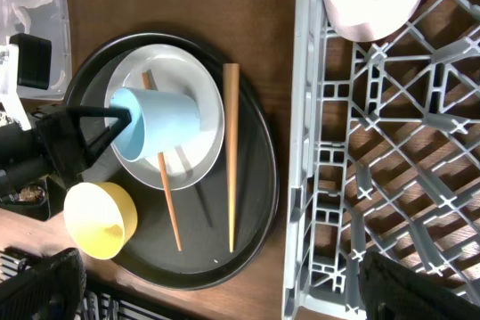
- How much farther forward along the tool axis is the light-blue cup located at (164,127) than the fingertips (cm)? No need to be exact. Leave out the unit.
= 23
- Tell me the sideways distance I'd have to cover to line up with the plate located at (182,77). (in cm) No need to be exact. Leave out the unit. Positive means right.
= -5
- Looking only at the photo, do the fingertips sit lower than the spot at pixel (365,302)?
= No.
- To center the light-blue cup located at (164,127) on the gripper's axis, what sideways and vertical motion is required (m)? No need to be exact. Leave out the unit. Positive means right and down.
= -0.06, 0.03
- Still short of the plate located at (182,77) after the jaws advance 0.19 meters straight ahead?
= Yes.
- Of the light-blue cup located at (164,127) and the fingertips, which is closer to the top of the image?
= The light-blue cup located at (164,127).
